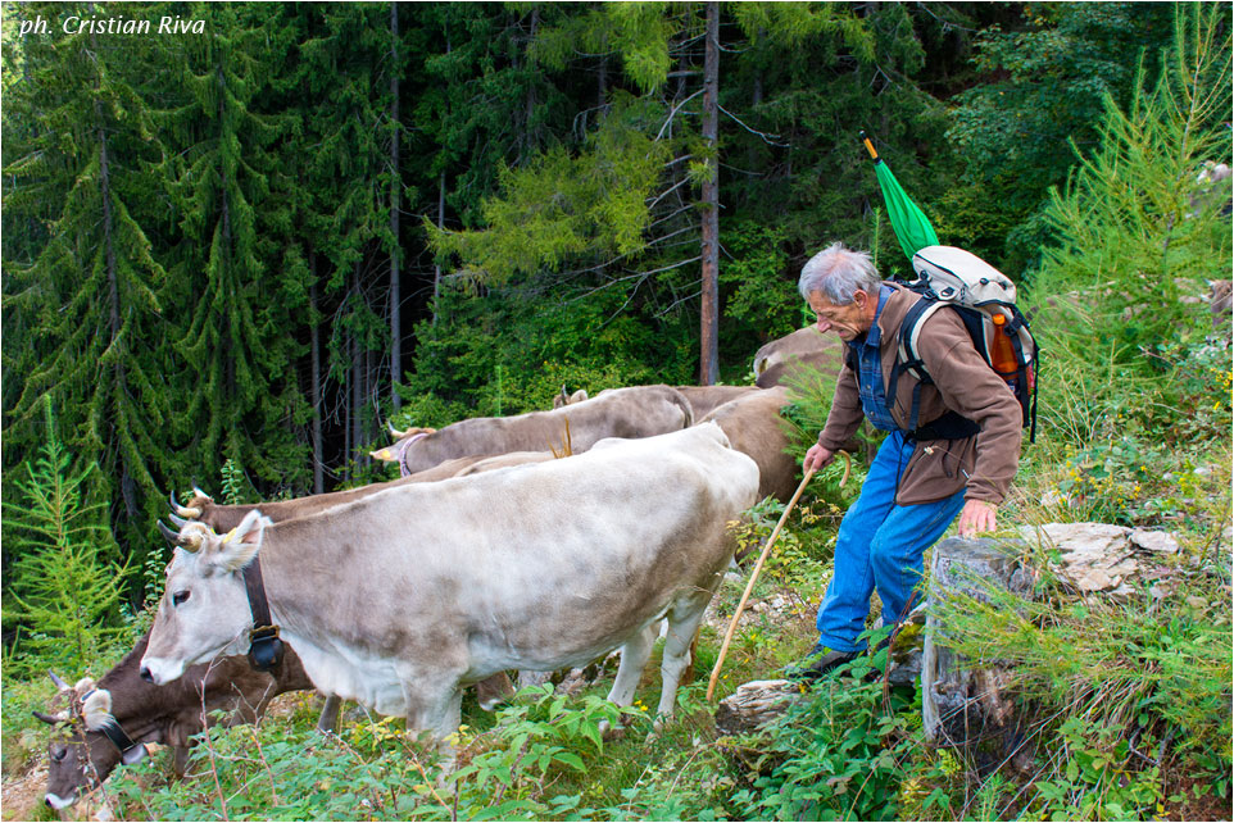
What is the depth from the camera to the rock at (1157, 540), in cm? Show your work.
Edges: (1130, 538), (1179, 543)
Real span across the view ≈ 16.6 cm
Span in the image = sqrt((1179 - 1130)^2 + (543 - 538)^2) = 49 px
Focal length ≈ 890 px
Distance = focal length * real span / span in the image = 890 * 16.6 / 49 = 301.5 cm
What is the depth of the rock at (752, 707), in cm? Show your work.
Edges: (715, 726), (799, 683)
Real span across the view ≈ 39.2 cm
Span in the image = sqrt((799 - 715)^2 + (726 - 683)^2) = 94 px
Distance = focal length * real span / span in the image = 890 * 39.2 / 94 = 371.1 cm
